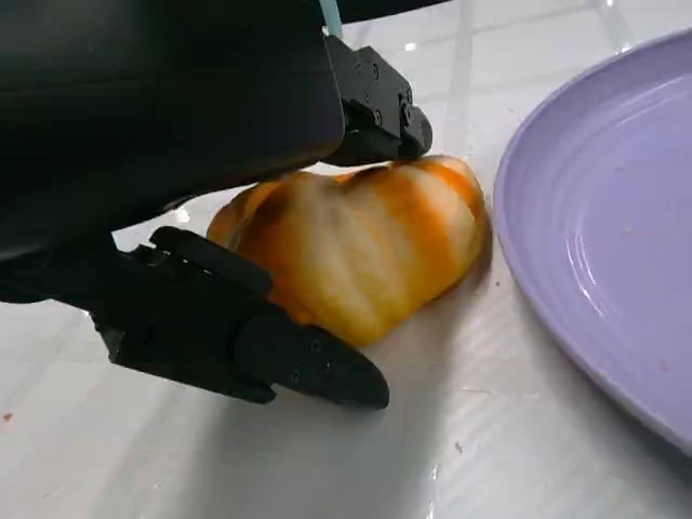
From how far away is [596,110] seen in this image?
17.5cm

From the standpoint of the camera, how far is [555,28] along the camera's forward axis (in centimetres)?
28.0

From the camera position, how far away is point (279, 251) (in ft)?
0.408

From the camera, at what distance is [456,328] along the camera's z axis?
0.469ft

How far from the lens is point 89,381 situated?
182mm

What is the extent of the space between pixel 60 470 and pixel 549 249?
19.1 cm

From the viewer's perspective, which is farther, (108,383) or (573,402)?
(108,383)

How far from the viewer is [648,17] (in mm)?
250

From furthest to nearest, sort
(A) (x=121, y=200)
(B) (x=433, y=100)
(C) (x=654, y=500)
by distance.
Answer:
(B) (x=433, y=100) > (C) (x=654, y=500) > (A) (x=121, y=200)

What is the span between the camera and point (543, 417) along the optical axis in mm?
115

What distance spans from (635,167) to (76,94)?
179 millimetres

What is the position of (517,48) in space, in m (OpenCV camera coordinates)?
(0.108, -0.140, 0.277)

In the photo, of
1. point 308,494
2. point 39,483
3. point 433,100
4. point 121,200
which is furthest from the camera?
point 433,100

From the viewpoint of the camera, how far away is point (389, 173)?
148 millimetres

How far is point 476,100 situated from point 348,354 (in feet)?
0.638

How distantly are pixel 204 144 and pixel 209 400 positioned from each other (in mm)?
115

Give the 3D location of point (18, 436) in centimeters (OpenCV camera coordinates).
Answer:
(-13.6, 7.2, 17.2)

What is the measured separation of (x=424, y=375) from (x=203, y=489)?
0.253 feet

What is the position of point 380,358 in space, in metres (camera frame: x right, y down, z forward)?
(0.010, 0.033, 0.145)

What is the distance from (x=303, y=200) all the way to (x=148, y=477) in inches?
4.16

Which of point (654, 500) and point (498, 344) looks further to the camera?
point (498, 344)

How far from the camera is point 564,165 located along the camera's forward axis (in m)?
0.165

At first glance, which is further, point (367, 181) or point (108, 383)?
point (108, 383)
